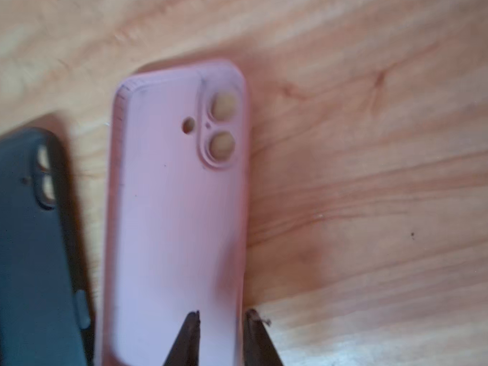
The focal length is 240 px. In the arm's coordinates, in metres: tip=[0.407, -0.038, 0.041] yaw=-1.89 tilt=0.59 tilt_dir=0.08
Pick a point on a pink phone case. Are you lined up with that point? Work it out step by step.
Pink phone case: at (178, 196)
Going straight down, the gripper lands at: (230, 302)
Error right in the image ≈ -0.026 m
Error up in the image ≈ 0.048 m
Image right, in the arm's axes = (cos(yaw), sin(yaw)) = (cos(-1.89), sin(-1.89)) = (-0.314, -0.949)
Image up, in the arm's axes = (-sin(yaw), cos(yaw)) = (0.949, -0.314)
Move = error right * image right + error up * image up = -0.026 * (-0.314, -0.949) + 0.048 * (0.949, -0.314) = (0.054, 0.010) m
New position = tip + move = (0.407, -0.038) + (0.054, 0.010) = (0.461, -0.028) m
Distance to move = sqrt(0.054^2 + 0.010^2) = 0.055 m
Lined up (within 0.02 m)? 0.055 >= 0.02, so no
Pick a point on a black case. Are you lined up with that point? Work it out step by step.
Black case: at (34, 311)
Going straight down, the gripper lands at: (230, 302)
Error right in the image ≈ -0.114 m
Error up in the image ≈ -0.012 m
Image right, in the arm's axes = (cos(yaw), sin(yaw)) = (cos(-1.89), sin(-1.89)) = (-0.314, -0.949)
Image up, in the arm's axes = (-sin(yaw), cos(yaw)) = (0.949, -0.314)
Move = error right * image right + error up * image up = -0.114 * (-0.314, -0.949) + (-0.012) * (0.949, -0.314) = (0.024, 0.112) m
New position = tip + move = (0.407, -0.038) + (0.024, 0.112) = (0.431, 0.074) m
Distance to move = sqrt(0.024^2 + 0.112^2) = 0.115 m
Lined up (within 0.02 m)? 0.115 >= 0.02, so no
